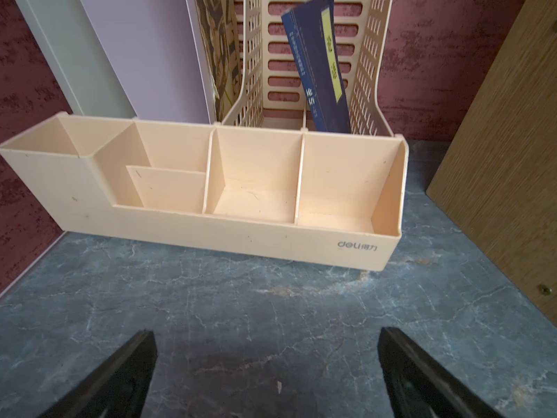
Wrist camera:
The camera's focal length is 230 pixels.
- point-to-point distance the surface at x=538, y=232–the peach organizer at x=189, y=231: 0.285 m
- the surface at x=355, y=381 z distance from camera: 0.159 m
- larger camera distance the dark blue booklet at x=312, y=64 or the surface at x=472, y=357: the dark blue booklet at x=312, y=64
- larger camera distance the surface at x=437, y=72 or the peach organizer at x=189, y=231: the surface at x=437, y=72
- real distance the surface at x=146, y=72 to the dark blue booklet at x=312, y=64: 0.158 m
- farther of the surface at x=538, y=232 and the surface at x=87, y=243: the surface at x=87, y=243
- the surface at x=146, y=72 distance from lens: 0.213 m
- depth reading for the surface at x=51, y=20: 0.184 m
